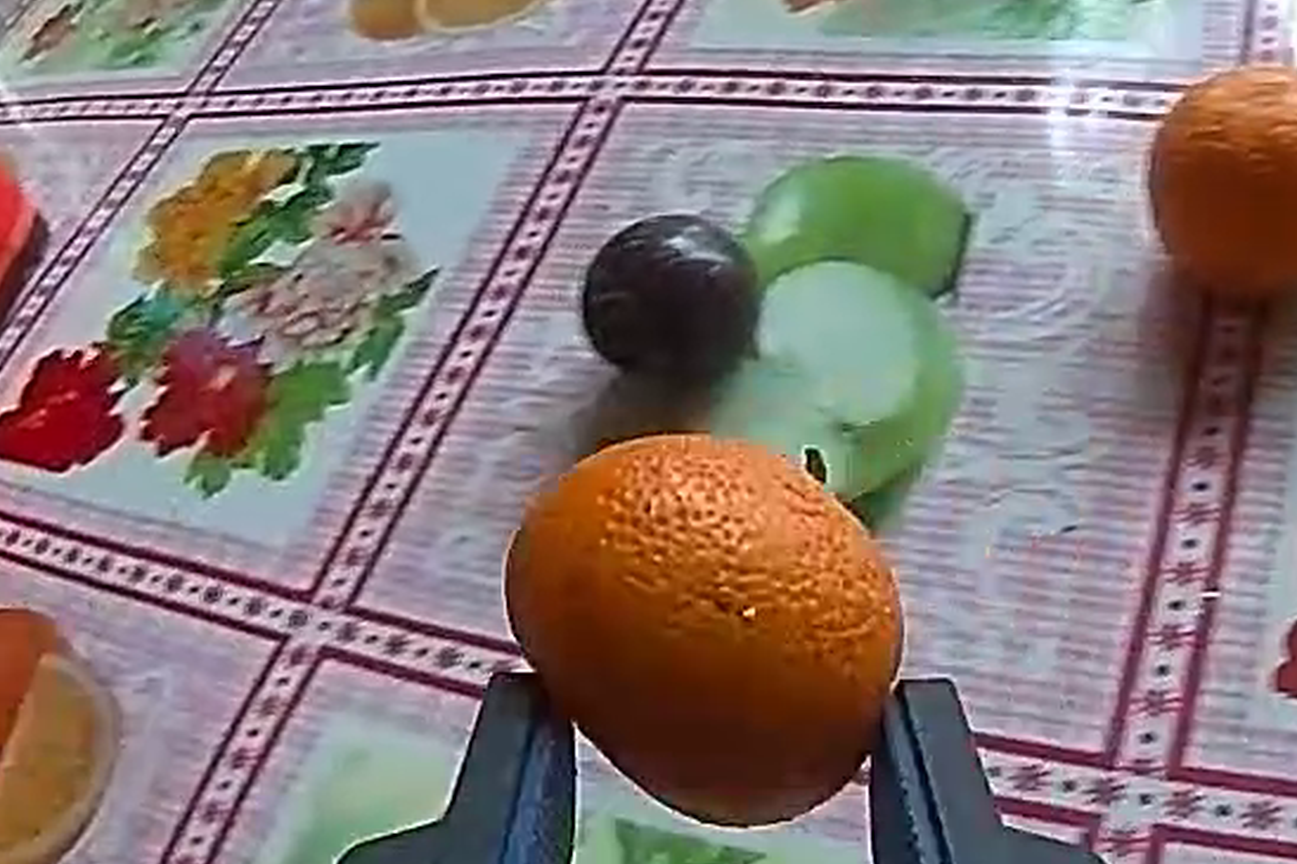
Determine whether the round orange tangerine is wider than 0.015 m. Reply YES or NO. YES
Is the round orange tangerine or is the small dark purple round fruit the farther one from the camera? The small dark purple round fruit
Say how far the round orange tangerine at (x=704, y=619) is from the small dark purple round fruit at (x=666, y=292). 0.109 m
